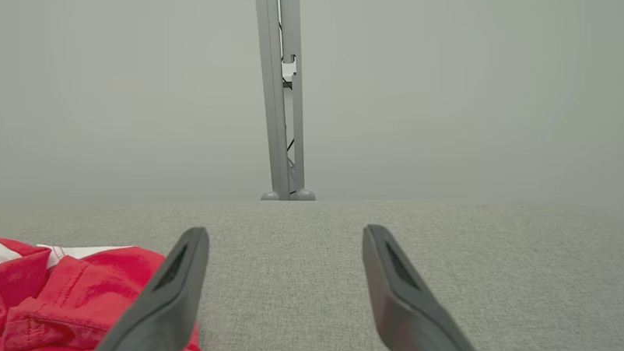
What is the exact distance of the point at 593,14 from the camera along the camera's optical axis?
0.646m

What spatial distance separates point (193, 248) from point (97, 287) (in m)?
0.197

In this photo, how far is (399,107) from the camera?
0.720 meters

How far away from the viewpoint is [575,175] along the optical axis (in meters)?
0.757

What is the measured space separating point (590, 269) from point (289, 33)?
1.784ft

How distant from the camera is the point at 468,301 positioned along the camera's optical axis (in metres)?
0.303

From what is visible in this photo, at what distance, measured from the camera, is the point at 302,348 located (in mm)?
256

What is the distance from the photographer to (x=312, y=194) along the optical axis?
0.799 metres

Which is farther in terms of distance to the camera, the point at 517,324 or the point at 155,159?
the point at 155,159

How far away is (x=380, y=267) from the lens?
0.292 feet

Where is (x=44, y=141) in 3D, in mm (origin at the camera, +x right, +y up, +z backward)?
(-547, 72, -744)

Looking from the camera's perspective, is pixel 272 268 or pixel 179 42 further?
pixel 179 42

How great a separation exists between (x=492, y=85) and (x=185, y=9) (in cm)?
54.1

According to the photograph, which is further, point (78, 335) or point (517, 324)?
point (517, 324)

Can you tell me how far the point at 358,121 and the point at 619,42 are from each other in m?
0.433

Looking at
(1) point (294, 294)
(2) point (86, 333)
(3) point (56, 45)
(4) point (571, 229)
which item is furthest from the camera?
(3) point (56, 45)

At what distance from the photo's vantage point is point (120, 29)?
2.174 feet

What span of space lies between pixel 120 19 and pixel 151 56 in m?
0.076

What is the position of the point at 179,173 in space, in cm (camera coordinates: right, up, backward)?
(-27.4, 0.6, -77.1)

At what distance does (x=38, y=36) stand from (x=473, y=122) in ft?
2.630

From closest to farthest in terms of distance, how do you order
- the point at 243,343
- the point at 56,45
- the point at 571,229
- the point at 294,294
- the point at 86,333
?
the point at 86,333, the point at 243,343, the point at 294,294, the point at 571,229, the point at 56,45

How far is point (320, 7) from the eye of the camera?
2.159ft

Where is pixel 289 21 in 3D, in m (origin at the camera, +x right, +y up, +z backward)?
(-0.042, 0.261, -0.668)
